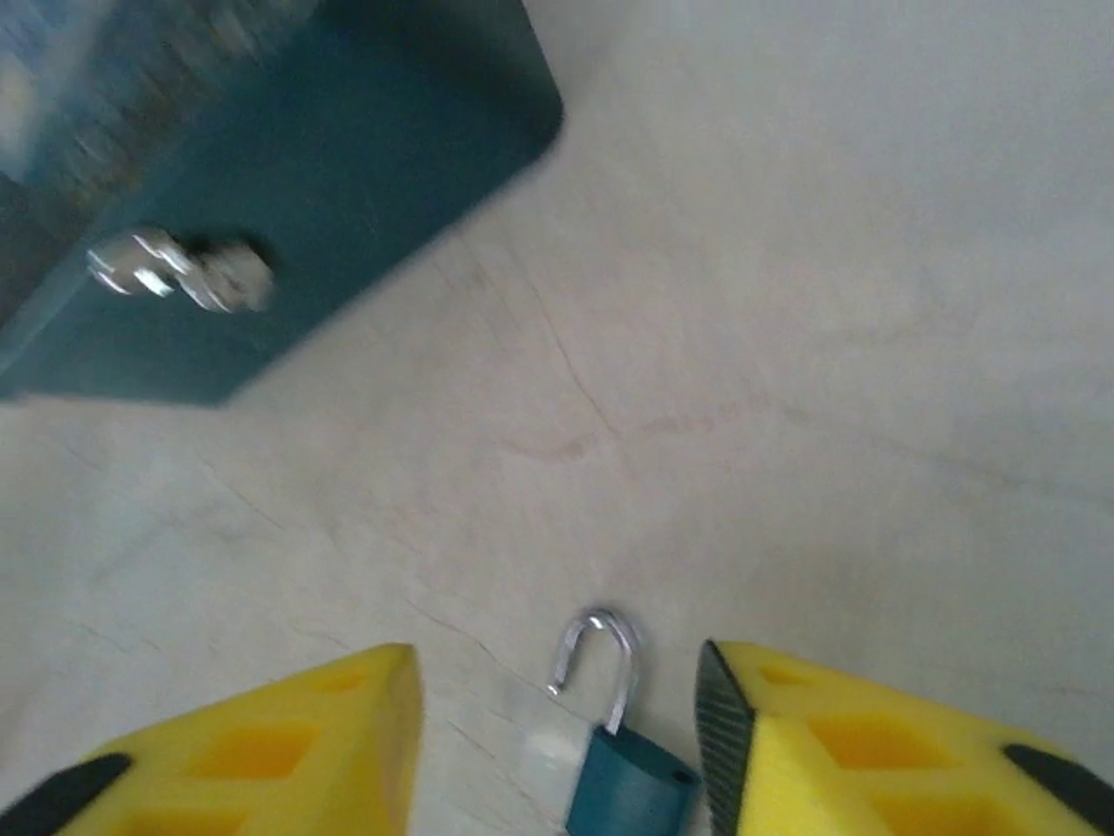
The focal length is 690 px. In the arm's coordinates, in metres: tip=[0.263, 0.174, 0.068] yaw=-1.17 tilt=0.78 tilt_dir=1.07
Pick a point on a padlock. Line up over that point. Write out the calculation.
Padlock: pixel (625, 781)
Spot straight below the gripper: (707, 616)
Offset right in the image ≈ -0.016 m
Offset up in the image ≈ -0.032 m
Image right, in the arm's axes = (cos(yaw), sin(yaw)) = (cos(-1.17), sin(-1.17)) = (0.390, -0.921)
Image up, in the arm's axes = (-sin(yaw), cos(yaw)) = (0.921, 0.390)
Move = offset right × image right + offset up × image up = -0.016 × (0.390, -0.921) + (-0.032) × (0.921, 0.390) = (-0.036, 0.002) m
Goal = tip + move = (0.263, 0.174) + (-0.036, 0.002) = (0.227, 0.176) m
Length of the move = √((-0.036)² + 0.002²) = 0.036 m
Lined up before the move (within 0.02 m)? 0.036 ≥ 0.02, so no
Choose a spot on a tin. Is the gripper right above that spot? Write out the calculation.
Tin: pixel (350, 157)
Spot straight below the gripper: (707, 616)
Offset right in the image ≈ -0.059 m
Offset up in the image ≈ 0.099 m
Image right, in the arm's axes = (cos(yaw), sin(yaw)) = (cos(-1.17), sin(-1.17)) = (0.390, -0.921)
Image up, in the arm's axes = (-sin(yaw), cos(yaw)) = (0.921, 0.390)
Move = offset right × image right + offset up × image up = -0.059 × (0.390, -0.921) + 0.099 × (0.921, 0.390) = (0.068, 0.093) m
Goal = tip + move = (0.263, 0.174) + (0.068, 0.093) = (0.331, 0.267) m
Length of the move = √(0.068² + 0.093²) = 0.115 m
Lined up (within 0.02 m)? 0.115 ≥ 0.02, so no
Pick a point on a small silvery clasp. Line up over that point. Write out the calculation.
Small silvery clasp: pixel (180, 272)
Spot straight below the gripper: (707, 616)
Offset right in the image ≈ -0.104 m
Offset up in the image ≈ 0.079 m
Image right, in the arm's axes = (cos(yaw), sin(yaw)) = (cos(-1.17), sin(-1.17)) = (0.390, -0.921)
Image up, in the arm's axes = (-sin(yaw), cos(yaw)) = (0.921, 0.390)
Move = offset right × image right + offset up × image up = -0.104 × (0.390, -0.921) + 0.079 × (0.921, 0.390) = (0.032, 0.127) m
Goal = tip + move = (0.263, 0.174) + (0.032, 0.127) = (0.295, 0.301) m
Length of the move = √(0.032² + 0.127²) = 0.131 m
Lined up before the move (within 0.02 m)? 0.131 ≥ 0.02, so no
